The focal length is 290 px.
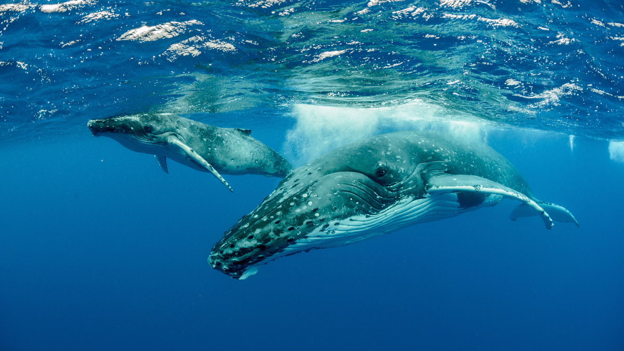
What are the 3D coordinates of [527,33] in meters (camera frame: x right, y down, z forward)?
(5.52, -3.63, 7.30)

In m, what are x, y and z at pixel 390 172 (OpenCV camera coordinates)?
(1.10, -0.04, 3.98)

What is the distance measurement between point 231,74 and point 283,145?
177ft

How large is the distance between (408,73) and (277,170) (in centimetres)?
701

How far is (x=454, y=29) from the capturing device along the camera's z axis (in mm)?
7293

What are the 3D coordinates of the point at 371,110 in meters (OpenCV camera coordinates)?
(4.36, -4.76, 20.86)

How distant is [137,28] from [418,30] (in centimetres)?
711

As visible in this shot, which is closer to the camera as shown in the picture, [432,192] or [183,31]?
[432,192]

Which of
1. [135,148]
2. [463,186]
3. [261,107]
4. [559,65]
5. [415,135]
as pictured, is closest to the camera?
[463,186]

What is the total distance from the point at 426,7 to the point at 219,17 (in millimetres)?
4669

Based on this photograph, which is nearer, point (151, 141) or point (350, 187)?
point (350, 187)

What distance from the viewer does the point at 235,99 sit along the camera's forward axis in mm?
15828

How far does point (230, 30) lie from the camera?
7.25 meters

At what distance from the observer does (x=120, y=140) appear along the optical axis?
6551 millimetres

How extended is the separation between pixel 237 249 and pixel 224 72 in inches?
380

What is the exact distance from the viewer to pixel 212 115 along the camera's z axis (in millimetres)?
20922

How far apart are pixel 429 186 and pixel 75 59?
10.8 metres

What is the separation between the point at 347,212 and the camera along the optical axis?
3014 mm

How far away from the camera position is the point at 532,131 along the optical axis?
28.8 metres

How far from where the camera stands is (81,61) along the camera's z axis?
29.5 ft

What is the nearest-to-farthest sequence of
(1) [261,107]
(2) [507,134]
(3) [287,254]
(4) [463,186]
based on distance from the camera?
(3) [287,254] → (4) [463,186] → (1) [261,107] → (2) [507,134]

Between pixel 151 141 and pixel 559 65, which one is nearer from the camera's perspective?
pixel 151 141

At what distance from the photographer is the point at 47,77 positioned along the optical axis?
10.3m
